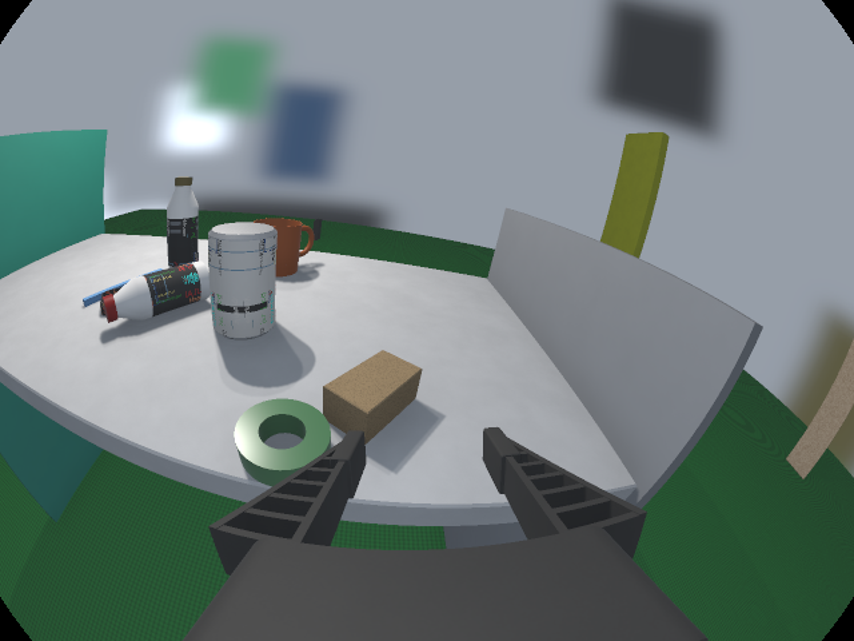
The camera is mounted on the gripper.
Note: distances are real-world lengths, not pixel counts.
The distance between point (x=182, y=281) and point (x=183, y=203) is 6.4 inches.
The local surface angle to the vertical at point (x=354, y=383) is 90°.
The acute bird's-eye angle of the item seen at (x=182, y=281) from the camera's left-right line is 64°.
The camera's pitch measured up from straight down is 66°.
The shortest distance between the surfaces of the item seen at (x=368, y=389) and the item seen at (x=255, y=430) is 0.4 inches.
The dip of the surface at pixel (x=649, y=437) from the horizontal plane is 90°.
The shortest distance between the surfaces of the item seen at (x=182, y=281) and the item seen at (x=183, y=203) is 3.2 inches.
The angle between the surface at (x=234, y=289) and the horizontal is 90°.
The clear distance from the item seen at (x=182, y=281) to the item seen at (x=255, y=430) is 8.4 inches.
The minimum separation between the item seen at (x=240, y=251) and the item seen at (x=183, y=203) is 6.8 inches.
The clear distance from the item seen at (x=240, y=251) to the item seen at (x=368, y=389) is 5.1 inches.
